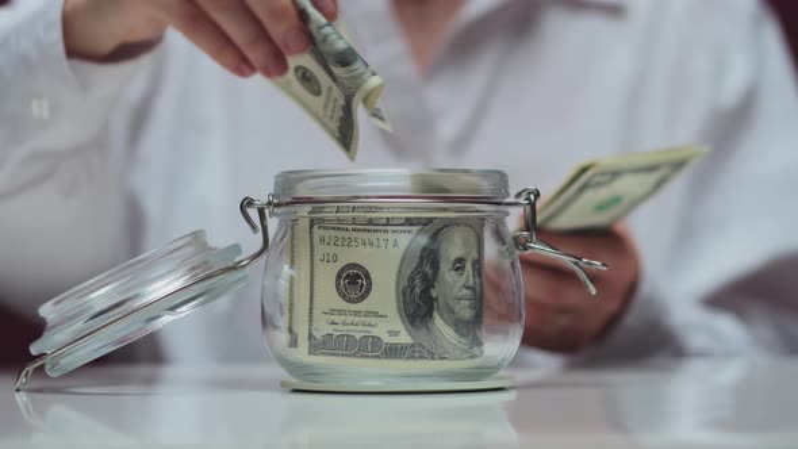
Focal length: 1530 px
How long is the glass jar @ (337, 279) please in inches? Return JSON.
Answer: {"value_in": 9.6}
In this image, is the glass jar @ (337, 279) narrower than 7.9 in? Return JSON.
Answer: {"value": true}
What's the z-distance of the glass jar @ (337, 279) from the camera in inches? Return JSON.
Answer: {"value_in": 26.1}
